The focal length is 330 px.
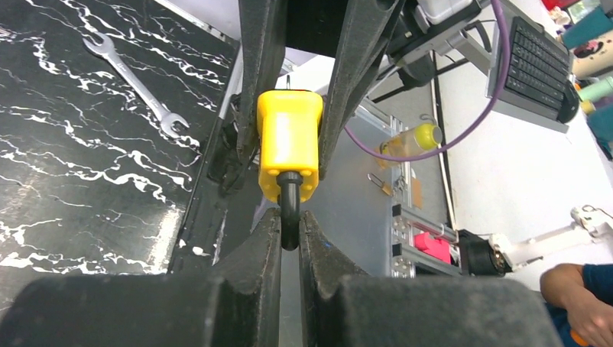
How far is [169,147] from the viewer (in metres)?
0.56

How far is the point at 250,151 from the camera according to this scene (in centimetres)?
15.7

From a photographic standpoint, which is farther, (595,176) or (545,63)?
(595,176)

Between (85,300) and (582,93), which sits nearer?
(85,300)

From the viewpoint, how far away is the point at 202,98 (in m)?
0.64

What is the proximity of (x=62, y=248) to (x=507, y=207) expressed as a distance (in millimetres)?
2443

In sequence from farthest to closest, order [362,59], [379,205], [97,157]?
[379,205] > [97,157] > [362,59]

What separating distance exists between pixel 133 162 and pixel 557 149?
2438 millimetres

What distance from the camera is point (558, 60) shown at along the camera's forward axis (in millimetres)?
749

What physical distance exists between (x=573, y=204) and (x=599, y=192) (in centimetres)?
12.9

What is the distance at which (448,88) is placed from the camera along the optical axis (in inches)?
121.12

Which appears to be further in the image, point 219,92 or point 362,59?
point 219,92

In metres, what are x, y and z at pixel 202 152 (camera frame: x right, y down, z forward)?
(-0.190, -0.038, 0.598)

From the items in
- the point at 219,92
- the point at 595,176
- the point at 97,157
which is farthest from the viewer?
the point at 595,176

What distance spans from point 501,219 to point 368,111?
5.734 feet

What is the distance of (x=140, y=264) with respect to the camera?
1.551 feet

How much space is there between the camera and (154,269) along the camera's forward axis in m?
0.48

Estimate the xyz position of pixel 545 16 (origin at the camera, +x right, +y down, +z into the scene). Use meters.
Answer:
(1.878, -1.236, 2.641)

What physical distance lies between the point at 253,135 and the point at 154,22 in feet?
2.02

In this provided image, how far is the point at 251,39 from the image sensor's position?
13.8cm

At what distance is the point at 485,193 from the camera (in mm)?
2393

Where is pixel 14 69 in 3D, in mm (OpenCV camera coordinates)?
(-421, -149, 457)

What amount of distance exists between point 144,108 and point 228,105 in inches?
6.49
